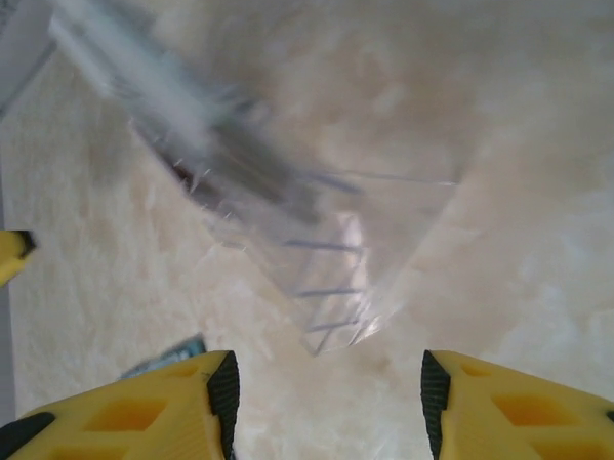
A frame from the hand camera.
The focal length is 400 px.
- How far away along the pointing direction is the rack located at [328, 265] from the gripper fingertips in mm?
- Around 119mm to go.
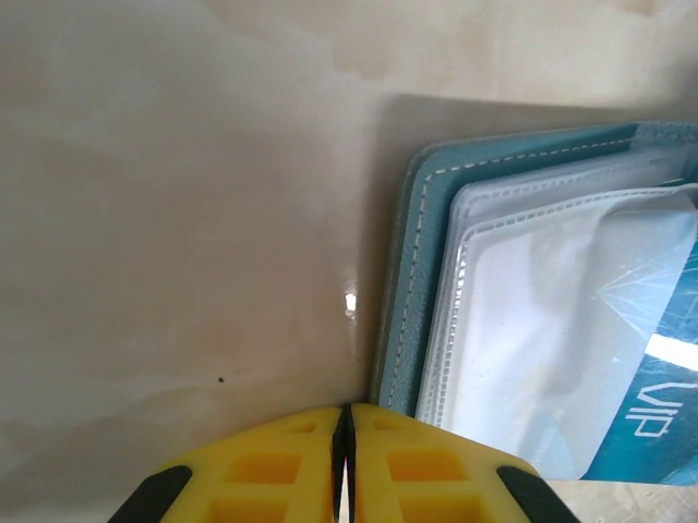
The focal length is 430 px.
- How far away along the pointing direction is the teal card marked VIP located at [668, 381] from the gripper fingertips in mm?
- Around 9mm to go.
